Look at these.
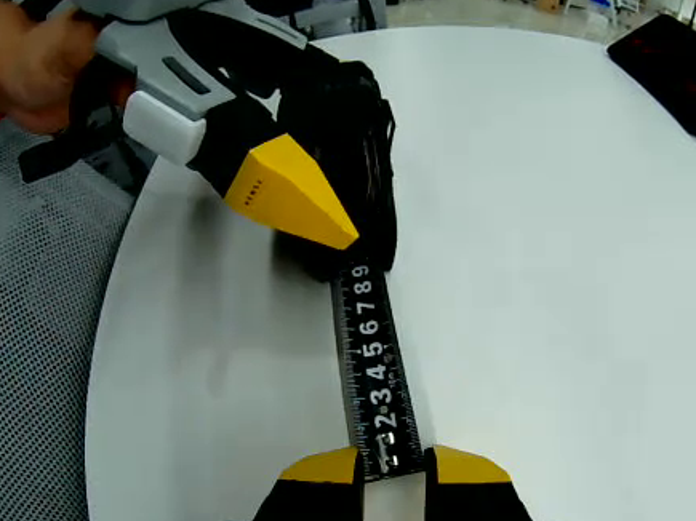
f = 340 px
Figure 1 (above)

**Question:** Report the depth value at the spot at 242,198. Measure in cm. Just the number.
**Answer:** 12.1

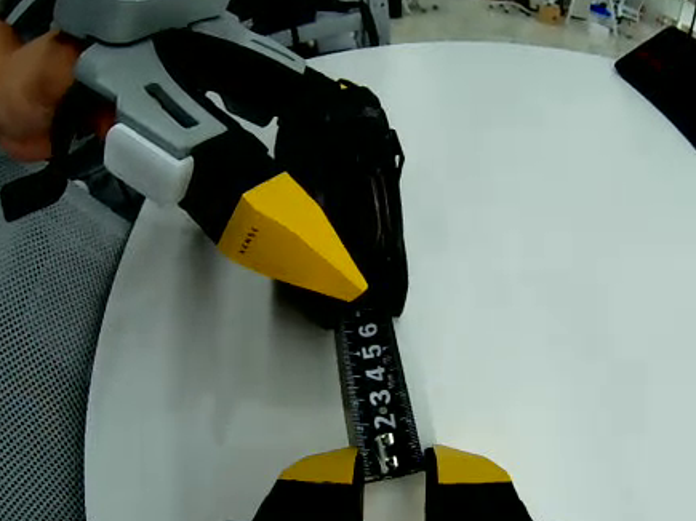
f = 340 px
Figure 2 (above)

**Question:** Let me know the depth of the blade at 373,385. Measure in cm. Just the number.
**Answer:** 12.5

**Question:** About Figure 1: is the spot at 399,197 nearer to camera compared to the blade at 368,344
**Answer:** no

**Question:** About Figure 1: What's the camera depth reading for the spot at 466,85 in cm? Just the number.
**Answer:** 26.2

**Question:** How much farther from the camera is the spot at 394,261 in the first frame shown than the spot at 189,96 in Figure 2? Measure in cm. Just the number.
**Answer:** 7.0

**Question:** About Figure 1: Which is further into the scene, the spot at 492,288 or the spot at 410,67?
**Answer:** spot at 410,67

